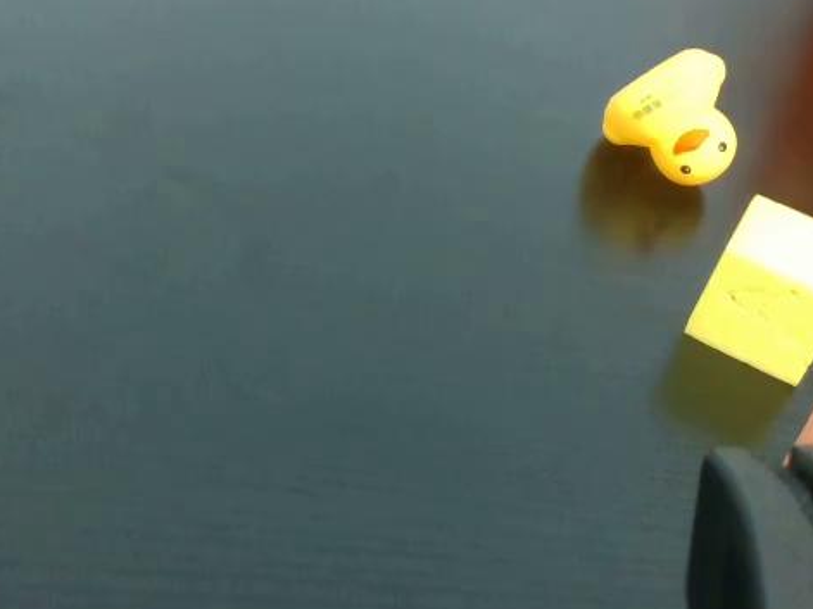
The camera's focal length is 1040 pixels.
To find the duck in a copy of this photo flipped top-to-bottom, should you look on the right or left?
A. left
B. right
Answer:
B.
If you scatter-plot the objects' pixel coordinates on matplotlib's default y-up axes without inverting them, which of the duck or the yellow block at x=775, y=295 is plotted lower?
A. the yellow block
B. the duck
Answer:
B.
